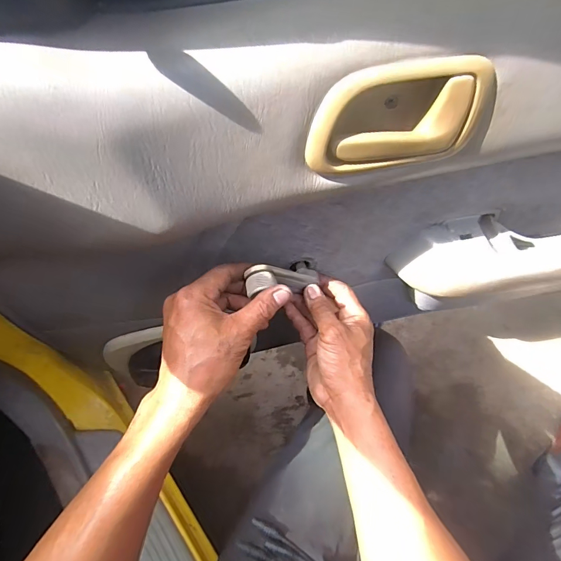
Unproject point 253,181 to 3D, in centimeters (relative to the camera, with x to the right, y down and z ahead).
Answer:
(-1.9, -6.9, 26.9)

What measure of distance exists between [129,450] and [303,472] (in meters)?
0.204

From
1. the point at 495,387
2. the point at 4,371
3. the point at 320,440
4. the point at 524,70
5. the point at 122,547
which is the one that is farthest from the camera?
the point at 495,387

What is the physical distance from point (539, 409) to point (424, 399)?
26.9cm

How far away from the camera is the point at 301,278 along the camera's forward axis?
40.8 cm

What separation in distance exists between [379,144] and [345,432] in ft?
0.846

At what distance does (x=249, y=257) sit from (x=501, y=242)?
0.941 ft

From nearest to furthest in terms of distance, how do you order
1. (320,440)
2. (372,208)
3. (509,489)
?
(372,208), (320,440), (509,489)

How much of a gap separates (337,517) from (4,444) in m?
0.585

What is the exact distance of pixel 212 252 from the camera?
0.388 meters

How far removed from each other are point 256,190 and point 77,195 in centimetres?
11.5

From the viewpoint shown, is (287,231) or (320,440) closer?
(287,231)

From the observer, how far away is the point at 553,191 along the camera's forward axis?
0.425 m

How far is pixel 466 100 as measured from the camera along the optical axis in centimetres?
25.5

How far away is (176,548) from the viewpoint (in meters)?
0.530

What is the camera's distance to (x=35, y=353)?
549 millimetres

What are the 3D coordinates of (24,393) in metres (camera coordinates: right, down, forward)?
(-0.356, 0.157, 0.541)

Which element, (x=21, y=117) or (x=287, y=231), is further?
(x=287, y=231)

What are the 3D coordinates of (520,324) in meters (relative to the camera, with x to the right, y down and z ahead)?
(0.621, 0.114, 1.002)

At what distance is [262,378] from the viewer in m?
0.936

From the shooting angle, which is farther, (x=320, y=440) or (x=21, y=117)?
(x=320, y=440)

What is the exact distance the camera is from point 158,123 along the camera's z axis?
0.219 m

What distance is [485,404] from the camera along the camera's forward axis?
91.1 cm
